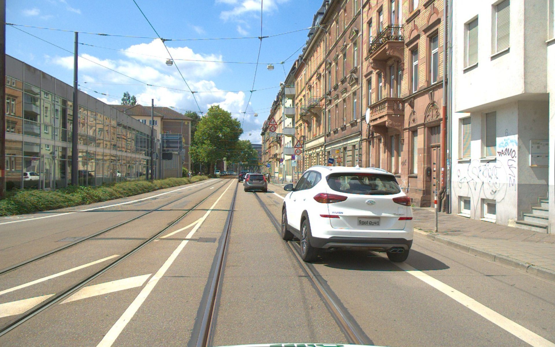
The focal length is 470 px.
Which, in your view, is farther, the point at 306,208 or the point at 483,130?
the point at 483,130

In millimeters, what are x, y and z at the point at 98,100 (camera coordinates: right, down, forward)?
(-15524, -5678, 39434)

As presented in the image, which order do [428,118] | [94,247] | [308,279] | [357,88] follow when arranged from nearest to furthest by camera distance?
[308,279]
[94,247]
[428,118]
[357,88]

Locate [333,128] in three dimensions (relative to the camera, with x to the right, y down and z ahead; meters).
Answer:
(4.38, -3.40, 39.47)

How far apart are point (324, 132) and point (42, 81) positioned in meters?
24.3

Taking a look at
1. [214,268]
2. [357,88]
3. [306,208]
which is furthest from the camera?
[357,88]

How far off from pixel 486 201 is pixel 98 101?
3349cm

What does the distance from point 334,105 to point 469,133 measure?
23541mm

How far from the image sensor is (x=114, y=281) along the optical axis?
638cm

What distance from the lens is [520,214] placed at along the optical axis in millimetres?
13186

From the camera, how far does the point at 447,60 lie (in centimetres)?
1785

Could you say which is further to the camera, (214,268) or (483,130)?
(483,130)

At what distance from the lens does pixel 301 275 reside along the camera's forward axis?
23.4 feet

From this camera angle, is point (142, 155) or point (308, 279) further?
point (142, 155)

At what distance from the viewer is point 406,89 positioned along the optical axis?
22286 mm

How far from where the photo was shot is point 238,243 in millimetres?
10139

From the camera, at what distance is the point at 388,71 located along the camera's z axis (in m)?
25.1

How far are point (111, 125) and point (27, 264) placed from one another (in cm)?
3818

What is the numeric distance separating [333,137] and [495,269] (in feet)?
105

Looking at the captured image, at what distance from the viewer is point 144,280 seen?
251 inches

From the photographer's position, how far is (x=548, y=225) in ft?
38.9

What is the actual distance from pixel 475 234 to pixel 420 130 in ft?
30.3

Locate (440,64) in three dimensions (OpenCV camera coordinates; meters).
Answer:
(6.28, -4.02, 18.56)
